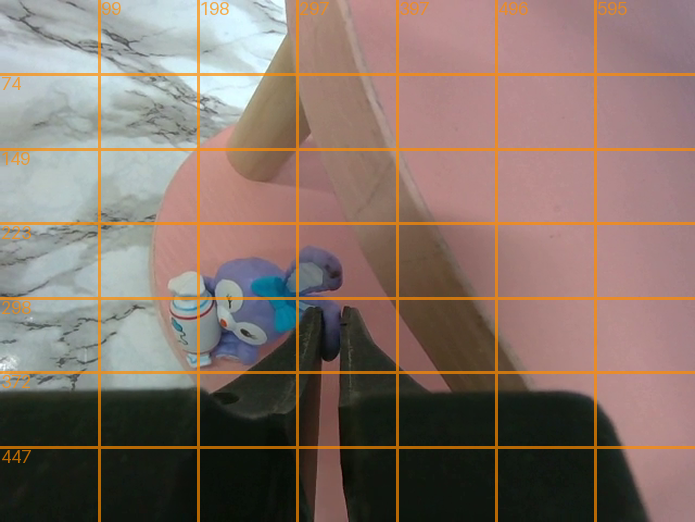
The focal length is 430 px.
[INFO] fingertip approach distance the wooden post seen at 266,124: 9 centimeters.
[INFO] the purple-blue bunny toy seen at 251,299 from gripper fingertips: 3 centimeters.
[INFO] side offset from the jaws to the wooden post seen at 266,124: Left by 3 centimeters.
